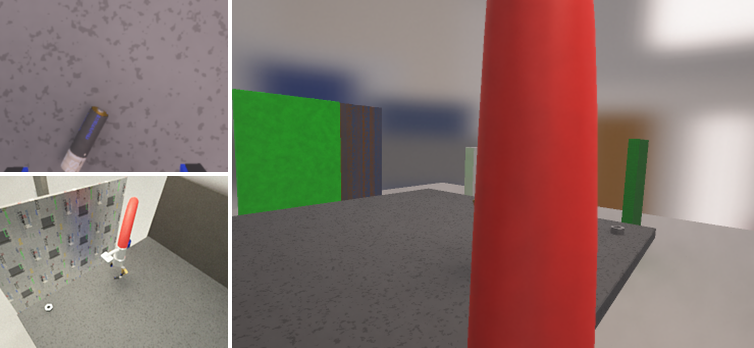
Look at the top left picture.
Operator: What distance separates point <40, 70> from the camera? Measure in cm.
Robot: Approximately 23.0 cm.
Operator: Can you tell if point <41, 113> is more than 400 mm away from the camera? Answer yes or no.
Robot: No.
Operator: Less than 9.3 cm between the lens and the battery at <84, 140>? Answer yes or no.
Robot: No.
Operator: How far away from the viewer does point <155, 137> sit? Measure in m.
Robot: Approximately 0.247 m.
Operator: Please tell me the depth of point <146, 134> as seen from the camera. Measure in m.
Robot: Approximately 0.246 m.
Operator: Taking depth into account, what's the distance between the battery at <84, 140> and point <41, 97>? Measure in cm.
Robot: Approximately 4.4 cm.
